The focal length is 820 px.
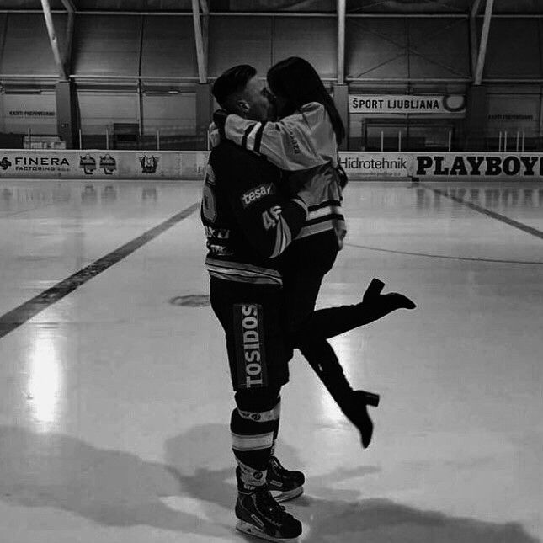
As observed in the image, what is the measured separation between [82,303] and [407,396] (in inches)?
130

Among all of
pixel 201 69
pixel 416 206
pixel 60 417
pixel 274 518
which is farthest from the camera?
pixel 201 69

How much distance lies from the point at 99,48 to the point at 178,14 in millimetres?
3395

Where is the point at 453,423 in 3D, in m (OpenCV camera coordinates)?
(0.86, 0.72, 3.86)

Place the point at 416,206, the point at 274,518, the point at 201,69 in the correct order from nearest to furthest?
the point at 274,518
the point at 416,206
the point at 201,69

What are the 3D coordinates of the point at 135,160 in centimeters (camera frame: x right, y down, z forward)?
(-435, -357, 2616)

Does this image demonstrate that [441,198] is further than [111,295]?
Yes

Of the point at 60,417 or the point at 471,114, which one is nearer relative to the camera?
the point at 60,417

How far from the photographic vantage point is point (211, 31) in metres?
32.4

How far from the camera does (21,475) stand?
10.5ft

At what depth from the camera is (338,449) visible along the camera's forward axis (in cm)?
350

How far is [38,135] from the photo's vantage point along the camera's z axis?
106 feet

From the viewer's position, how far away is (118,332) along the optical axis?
18.6 ft

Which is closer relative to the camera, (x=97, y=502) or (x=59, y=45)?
(x=97, y=502)

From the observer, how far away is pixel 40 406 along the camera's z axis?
407cm

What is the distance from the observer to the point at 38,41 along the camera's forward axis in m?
32.4

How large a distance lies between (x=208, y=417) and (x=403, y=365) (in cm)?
145

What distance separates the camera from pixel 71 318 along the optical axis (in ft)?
19.9

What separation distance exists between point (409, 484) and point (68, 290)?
188 inches

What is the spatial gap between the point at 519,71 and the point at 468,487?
31.2 meters

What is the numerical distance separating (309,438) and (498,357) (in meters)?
1.89

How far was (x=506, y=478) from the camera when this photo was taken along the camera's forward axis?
3199mm

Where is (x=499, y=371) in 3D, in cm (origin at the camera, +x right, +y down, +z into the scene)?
(132, 58, 473)
